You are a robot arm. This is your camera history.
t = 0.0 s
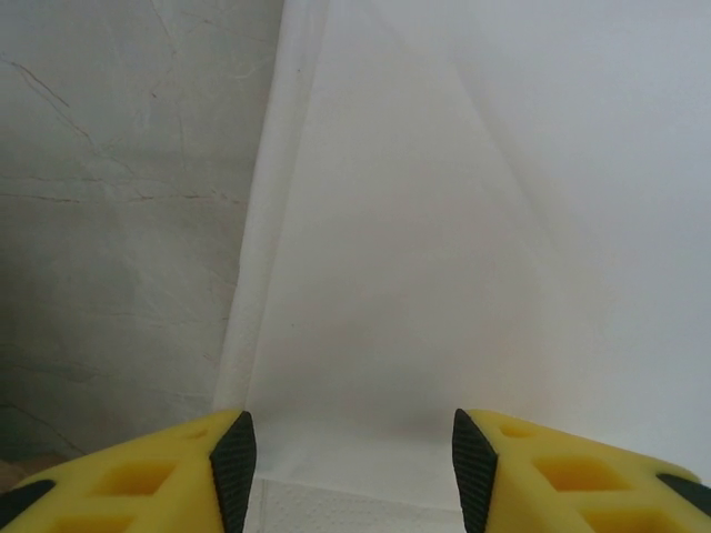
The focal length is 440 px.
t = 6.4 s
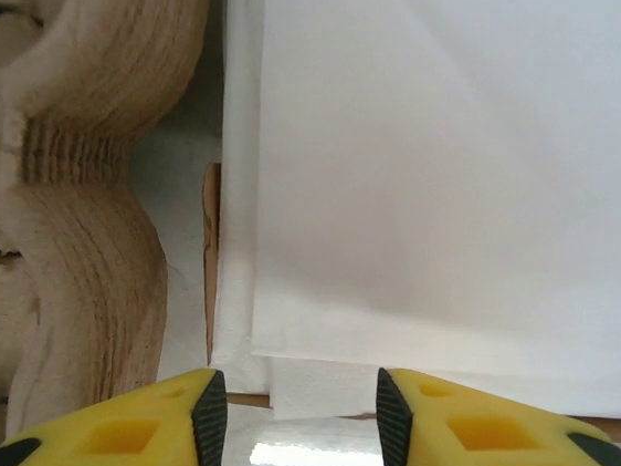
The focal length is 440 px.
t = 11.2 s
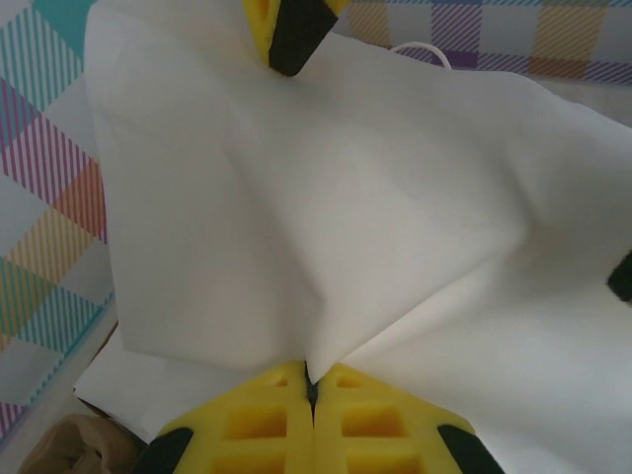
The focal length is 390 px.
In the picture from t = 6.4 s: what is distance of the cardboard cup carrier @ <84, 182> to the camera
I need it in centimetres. Approx. 10.1 cm.
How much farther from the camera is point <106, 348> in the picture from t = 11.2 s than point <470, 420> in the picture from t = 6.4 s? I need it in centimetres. 44.6 cm.
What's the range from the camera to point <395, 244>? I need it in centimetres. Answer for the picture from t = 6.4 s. Approx. 11.0 cm.
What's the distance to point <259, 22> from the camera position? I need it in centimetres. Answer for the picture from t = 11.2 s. Approx. 9.0 cm.
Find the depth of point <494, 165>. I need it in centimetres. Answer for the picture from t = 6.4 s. Approx. 10.6 cm.
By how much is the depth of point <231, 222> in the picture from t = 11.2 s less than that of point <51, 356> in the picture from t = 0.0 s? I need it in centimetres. 4.9 cm.
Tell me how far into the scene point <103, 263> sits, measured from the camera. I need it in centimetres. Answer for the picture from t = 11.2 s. Approx. 63.2 cm.
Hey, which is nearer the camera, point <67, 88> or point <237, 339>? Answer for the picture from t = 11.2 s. Point <237, 339>.
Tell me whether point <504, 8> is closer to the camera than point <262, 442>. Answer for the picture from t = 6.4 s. Yes.
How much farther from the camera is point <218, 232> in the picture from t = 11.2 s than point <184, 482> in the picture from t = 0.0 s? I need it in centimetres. 3.0 cm.
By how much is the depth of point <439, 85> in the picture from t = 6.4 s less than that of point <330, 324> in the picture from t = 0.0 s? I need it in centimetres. 4.8 cm.
